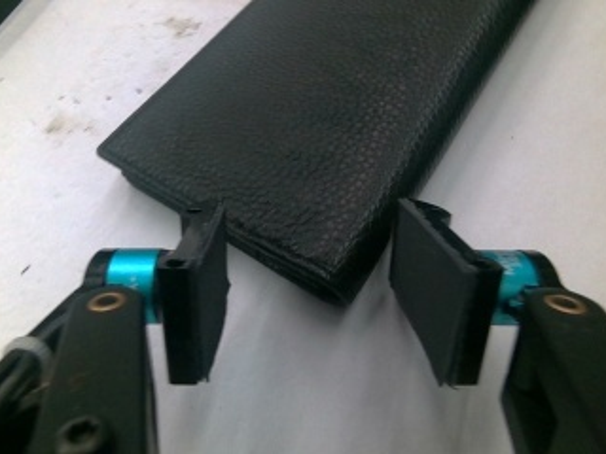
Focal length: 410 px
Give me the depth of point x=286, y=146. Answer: Estimated at 12 cm.
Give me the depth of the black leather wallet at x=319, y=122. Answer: Estimated at 13 cm.
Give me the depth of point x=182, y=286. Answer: Estimated at 7 cm.
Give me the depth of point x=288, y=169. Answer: Estimated at 12 cm.
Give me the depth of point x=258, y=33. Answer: Estimated at 15 cm.
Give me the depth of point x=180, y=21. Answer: Estimated at 20 cm.
